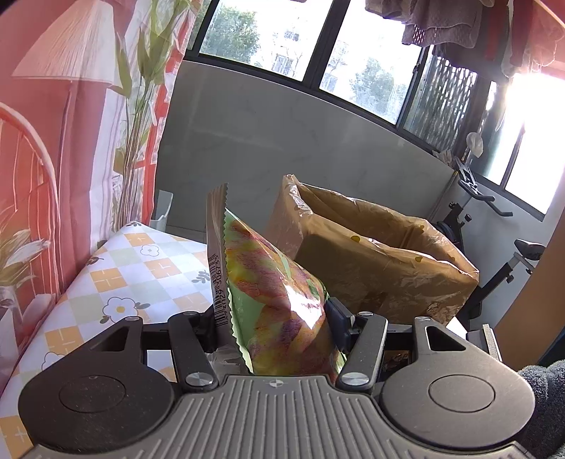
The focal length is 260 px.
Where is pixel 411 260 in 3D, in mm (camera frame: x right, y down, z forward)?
(154, 24, 273)

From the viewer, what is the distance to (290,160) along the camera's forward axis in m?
1.500

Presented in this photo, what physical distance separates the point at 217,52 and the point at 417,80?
140.5cm

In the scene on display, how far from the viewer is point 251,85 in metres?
1.240

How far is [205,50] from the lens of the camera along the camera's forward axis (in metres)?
1.192

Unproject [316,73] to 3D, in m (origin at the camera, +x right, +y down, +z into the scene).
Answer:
(0.249, -1.028, 1.393)

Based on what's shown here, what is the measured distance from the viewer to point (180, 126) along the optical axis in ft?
4.157

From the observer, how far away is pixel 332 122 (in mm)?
1430

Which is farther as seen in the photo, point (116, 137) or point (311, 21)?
point (311, 21)

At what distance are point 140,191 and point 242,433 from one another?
2.401 feet

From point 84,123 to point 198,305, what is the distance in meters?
0.345

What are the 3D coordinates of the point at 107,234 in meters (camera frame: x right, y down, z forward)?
(-0.379, -0.012, 0.507)

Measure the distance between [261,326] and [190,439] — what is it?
0.062 m

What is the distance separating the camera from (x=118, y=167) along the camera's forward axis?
0.480m

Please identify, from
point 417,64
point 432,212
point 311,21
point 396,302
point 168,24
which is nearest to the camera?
point 396,302

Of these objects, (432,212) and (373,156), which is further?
(432,212)

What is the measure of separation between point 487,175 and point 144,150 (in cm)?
229.9

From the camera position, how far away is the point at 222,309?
0.324ft

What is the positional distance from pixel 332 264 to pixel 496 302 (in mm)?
1638

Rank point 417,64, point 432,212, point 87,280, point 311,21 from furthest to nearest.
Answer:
point 432,212 → point 417,64 → point 311,21 → point 87,280

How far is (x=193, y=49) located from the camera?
3.776ft

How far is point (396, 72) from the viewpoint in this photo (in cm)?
145.0
